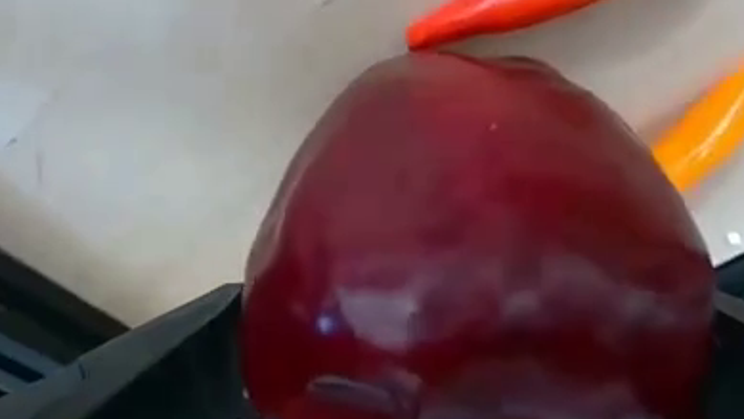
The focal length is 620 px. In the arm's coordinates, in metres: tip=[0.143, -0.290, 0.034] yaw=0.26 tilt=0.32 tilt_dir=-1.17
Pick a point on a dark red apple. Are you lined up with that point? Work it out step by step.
Dark red apple: at (481, 297)
Where the gripper would land: (470, 316)
Offset right in the picture ≈ -0.004 m
Offset up in the picture ≈ 0.029 m
Picture right, in the arm's axes = (cos(yaw), sin(yaw)) = (cos(0.26), sin(0.26)) = (0.966, 0.257)
Picture up, in the arm's axes = (-sin(yaw), cos(yaw)) = (-0.257, 0.966)
Move = offset right · picture right + offset up · picture up = -0.004 · (0.966, 0.257) + 0.029 · (-0.257, 0.966) = (-0.011, 0.027) m
New position = tip + move = (0.143, -0.290) + (-0.011, 0.027) = (0.132, -0.263) m
Length of the move = √((-0.011)² + 0.027²) = 0.029 m
Lined up (within 0.02 m)? 0.029 ≥ 0.02, so no
